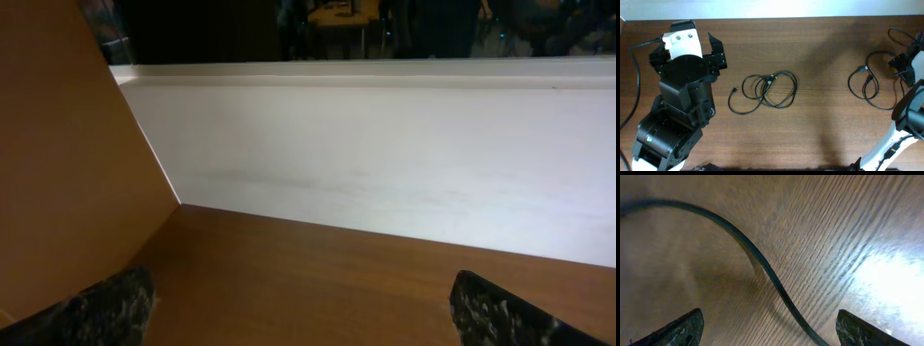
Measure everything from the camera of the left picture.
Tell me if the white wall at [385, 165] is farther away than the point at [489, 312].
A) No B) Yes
B

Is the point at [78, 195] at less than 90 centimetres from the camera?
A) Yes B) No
A

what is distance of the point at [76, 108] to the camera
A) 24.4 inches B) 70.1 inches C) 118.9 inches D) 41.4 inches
A

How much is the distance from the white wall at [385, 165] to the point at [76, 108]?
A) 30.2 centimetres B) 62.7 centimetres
B

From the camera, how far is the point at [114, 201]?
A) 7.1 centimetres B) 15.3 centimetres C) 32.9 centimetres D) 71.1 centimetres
D

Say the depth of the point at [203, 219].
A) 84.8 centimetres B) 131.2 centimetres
A

